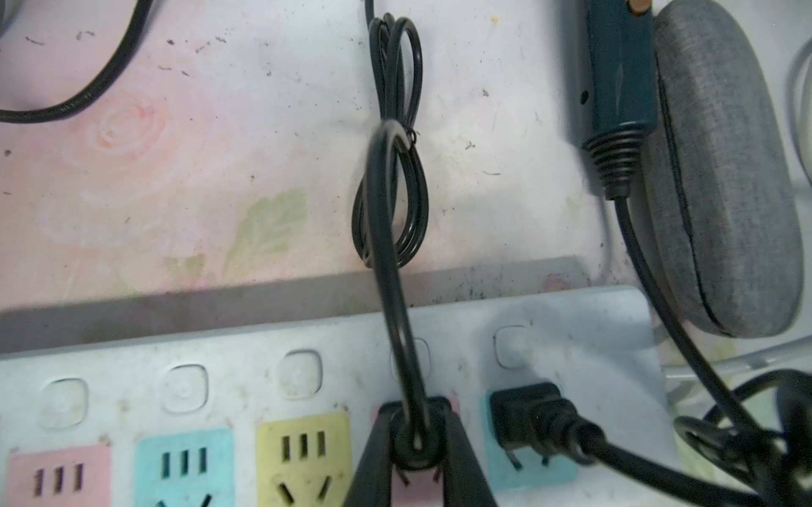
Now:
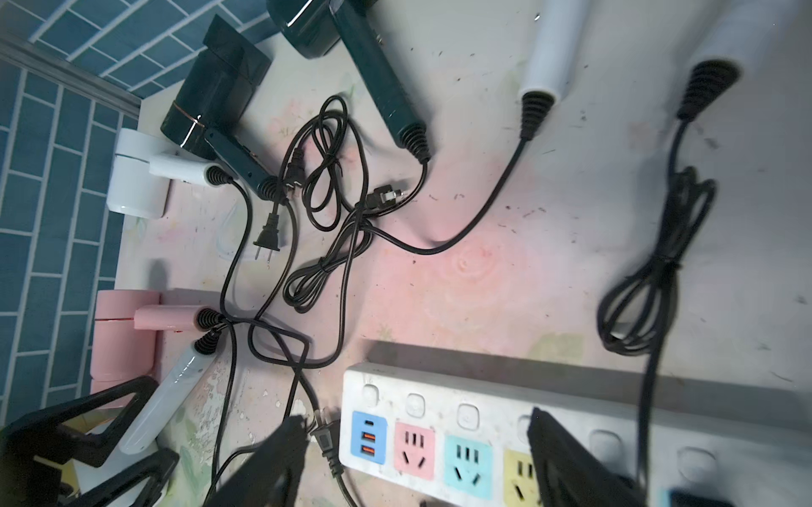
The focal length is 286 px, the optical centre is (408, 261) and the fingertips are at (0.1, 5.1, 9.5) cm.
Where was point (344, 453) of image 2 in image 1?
out of view
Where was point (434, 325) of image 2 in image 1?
[67, 250]
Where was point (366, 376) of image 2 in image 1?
out of view
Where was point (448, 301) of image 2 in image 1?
[89, 200]
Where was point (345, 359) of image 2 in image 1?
out of view
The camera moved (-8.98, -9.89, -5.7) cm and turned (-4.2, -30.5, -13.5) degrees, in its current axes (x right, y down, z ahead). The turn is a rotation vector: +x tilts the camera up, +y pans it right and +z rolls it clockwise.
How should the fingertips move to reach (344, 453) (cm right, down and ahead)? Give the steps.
Match in image 1: out of view, so can't triangulate
Depth ~ 24.6 cm
Right of the camera ~ -5.6 cm
Down from the camera ~ 15.4 cm
From the fingertips = (right, down, depth) - fingertips = (-5.6, 15.4, 24.6) - (0.1, 5.1, 9.5) = (-5.7, 10.3, 15.1) cm
Between the fingers? no
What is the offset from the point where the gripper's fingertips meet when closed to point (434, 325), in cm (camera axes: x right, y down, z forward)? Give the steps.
Match in image 1: (67, 250)
Lens distortion: small
With the camera's turn undone = (67, 250) rotated by (4.2, 30.5, 13.5) degrees = (313, 195)
Shift in y = 195 - 325 = -130 px
Pixels from centre = 195 - 261 = -66 px
Depth = (focal length * move down - pixels from centre * move ahead) / shift = (286 * (-9.89) - (-66) * (-5.7)) / (-130) = (-2828.54 - 376.2) / (-130) = -3204.74 / (-130) = 24.7 cm
Right of the camera ~ 2.2 cm
Down from the camera ~ 5.1 cm
From the fingertips = (right, down, depth) - fingertips = (2.2, 5.1, 24.7) - (0.1, 5.1, 9.5) = (2.1, 0.0, 15.2) cm
Between the fingers? no
